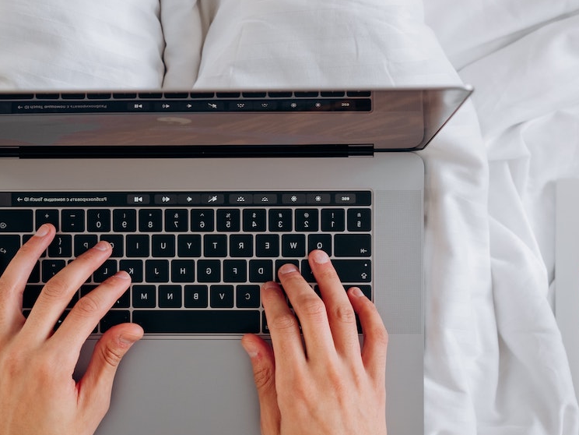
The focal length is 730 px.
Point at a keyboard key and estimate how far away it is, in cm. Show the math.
Position in the image: (198, 321)
Endpoints: (134, 320), (258, 323)
Apparent size = sqrt((258 - 134)**2 + (323 - 320)**2) = 124 px
Real size ~ 8.8 cm
Depth = focal length * real size / apparent size = 730 * 8.8 / 124 = 51.8 cm
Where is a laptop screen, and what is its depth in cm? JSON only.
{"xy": [167, 117], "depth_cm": 44.7}
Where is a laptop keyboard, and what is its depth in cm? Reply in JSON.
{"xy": [189, 248], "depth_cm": 51.2}
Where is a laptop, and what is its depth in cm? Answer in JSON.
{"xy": [187, 246], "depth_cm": 51.1}
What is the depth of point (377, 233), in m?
0.510
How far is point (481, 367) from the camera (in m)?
0.566
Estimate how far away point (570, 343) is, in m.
0.577
